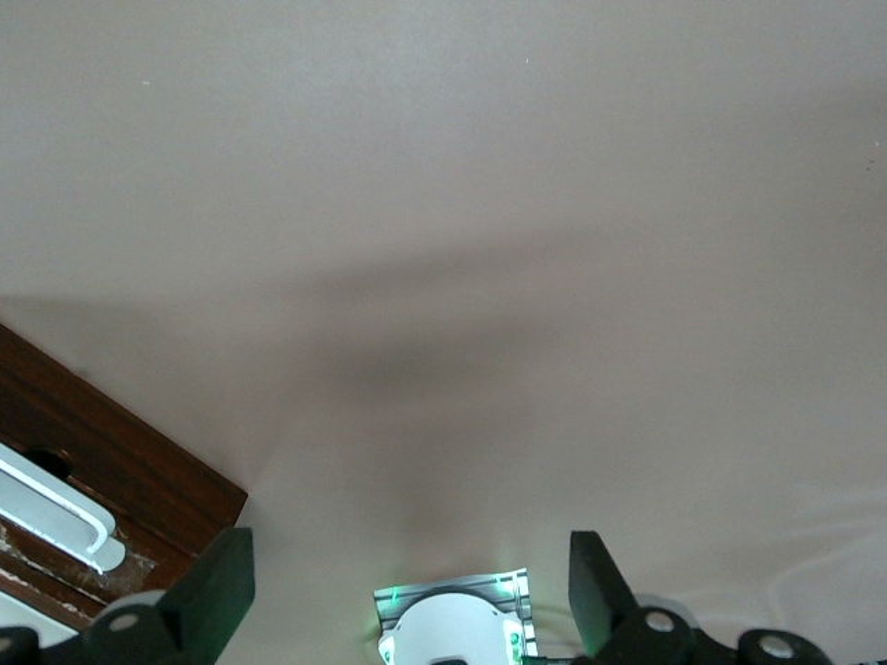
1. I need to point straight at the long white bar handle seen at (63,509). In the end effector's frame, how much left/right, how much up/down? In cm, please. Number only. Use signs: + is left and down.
(29.9, 12.9)
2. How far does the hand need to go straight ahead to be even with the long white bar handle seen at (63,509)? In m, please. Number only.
0.255
